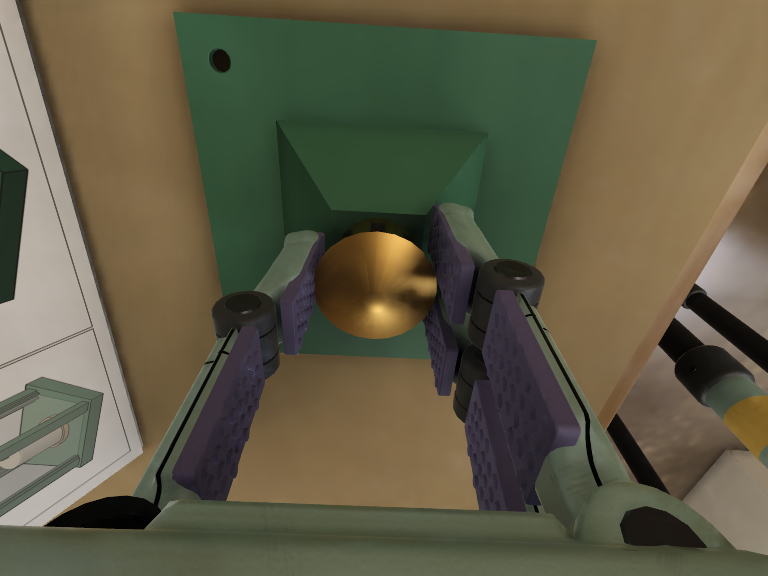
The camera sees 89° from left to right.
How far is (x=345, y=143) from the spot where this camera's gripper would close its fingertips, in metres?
0.06

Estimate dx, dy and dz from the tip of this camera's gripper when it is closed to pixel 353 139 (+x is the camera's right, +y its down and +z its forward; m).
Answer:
(-0.009, -0.055, 0.021)

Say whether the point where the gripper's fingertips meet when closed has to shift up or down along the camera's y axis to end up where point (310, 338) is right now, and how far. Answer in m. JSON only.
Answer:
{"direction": "down", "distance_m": 0.029}

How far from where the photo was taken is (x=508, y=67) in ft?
0.47

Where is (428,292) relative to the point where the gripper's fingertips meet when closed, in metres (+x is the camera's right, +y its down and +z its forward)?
(0.017, 0.004, -0.005)

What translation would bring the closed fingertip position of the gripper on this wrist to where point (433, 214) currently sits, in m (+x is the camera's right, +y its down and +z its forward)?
(0.020, -0.023, 0.004)

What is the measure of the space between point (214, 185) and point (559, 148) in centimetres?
14.4

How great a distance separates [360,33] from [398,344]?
0.14 meters

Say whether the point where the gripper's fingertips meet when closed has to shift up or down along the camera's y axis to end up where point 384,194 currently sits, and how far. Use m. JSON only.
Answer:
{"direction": "up", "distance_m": 0.032}

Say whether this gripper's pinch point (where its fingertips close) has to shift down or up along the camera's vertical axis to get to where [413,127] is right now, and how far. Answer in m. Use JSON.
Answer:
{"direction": "up", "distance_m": 0.061}

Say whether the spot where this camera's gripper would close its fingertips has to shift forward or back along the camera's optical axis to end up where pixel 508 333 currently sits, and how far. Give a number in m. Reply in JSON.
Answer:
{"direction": "back", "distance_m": 0.056}

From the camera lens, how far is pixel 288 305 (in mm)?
100

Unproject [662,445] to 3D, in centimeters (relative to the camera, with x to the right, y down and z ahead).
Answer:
(110.7, 62.6, 155.3)

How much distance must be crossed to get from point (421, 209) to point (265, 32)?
8.4cm

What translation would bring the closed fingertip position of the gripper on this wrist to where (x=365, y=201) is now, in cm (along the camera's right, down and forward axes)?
(-0.4, -2.9, 1.1)

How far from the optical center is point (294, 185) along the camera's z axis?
156 mm

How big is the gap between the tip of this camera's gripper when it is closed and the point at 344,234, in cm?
2.4

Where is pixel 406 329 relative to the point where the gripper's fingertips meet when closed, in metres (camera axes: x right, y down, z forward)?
(0.011, 0.017, 0.003)

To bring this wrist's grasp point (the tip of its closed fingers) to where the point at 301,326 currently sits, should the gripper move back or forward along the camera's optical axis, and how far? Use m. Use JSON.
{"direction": "back", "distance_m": 0.019}

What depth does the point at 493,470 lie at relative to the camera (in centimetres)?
7.8
